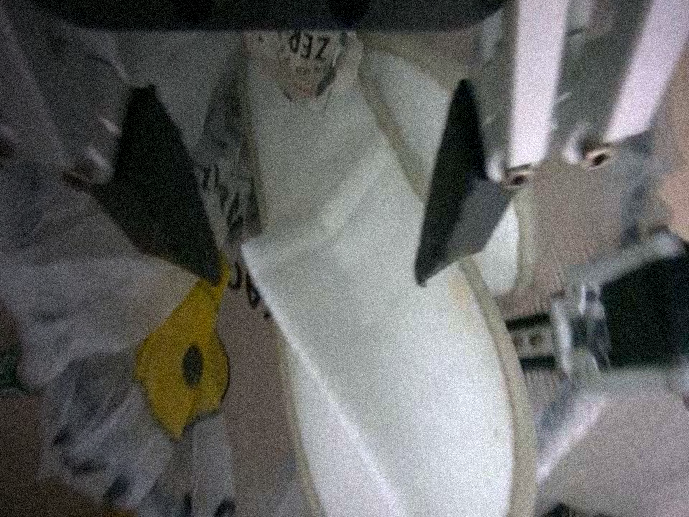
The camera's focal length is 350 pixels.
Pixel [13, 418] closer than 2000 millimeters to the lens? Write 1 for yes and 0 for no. 1
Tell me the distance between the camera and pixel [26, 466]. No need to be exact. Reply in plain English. It's 674 millimeters away.
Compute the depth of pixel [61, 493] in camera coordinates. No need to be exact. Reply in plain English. 732 millimeters.
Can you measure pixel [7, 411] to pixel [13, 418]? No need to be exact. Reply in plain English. Roughly 19 millimeters in a straight line.
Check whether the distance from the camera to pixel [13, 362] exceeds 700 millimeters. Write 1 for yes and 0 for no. 0
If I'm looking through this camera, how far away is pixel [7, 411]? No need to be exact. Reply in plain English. 590 millimeters, roughly.
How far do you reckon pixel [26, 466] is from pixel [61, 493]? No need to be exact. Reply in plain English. Best guess: 93 millimeters.
